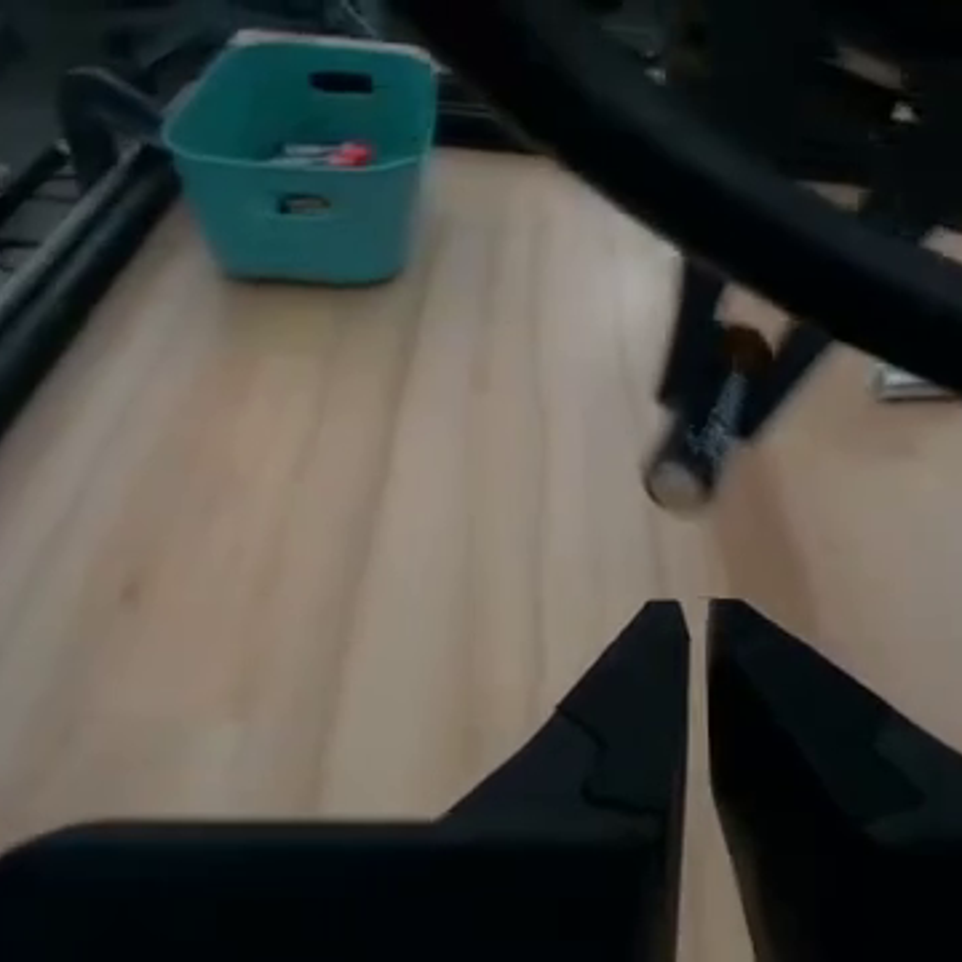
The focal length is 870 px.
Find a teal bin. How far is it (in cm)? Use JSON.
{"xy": [313, 225], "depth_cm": 36.4}
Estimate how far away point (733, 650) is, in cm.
8.8
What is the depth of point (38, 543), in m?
0.27
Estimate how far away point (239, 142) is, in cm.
43.2
